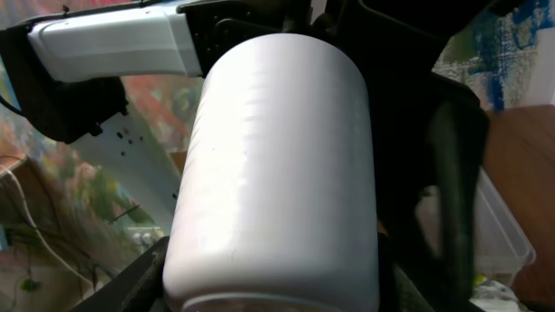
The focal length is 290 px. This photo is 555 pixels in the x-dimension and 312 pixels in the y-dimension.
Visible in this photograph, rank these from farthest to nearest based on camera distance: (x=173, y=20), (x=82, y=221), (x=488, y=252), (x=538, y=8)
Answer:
(x=82, y=221), (x=538, y=8), (x=488, y=252), (x=173, y=20)

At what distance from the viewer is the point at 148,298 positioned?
0.253 ft

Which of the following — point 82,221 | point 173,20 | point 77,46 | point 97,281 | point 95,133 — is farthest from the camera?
point 97,281

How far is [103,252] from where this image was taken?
1579mm

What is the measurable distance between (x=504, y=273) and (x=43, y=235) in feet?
5.729

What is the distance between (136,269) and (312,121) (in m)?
0.062

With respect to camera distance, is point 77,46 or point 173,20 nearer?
point 173,20

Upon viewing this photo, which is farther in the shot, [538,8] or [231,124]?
[538,8]

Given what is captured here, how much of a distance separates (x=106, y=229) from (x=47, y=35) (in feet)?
4.748

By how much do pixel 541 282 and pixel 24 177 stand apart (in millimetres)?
1738

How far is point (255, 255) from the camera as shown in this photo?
6.5 centimetres

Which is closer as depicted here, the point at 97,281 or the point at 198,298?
the point at 198,298

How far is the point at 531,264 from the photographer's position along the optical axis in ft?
1.465

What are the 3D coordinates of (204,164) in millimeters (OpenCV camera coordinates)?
(-21, 2, 84)

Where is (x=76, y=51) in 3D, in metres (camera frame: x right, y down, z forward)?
(-0.183, -0.095, 0.262)

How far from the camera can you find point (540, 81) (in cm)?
75.3

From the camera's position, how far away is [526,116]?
0.746 m

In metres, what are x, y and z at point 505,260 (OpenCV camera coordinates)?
(0.299, 0.137, 0.382)

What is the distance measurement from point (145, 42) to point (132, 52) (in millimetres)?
20

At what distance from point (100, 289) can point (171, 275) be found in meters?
0.015

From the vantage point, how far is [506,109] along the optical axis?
2.595 feet

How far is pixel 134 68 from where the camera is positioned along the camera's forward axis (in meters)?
0.252

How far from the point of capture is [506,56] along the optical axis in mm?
738
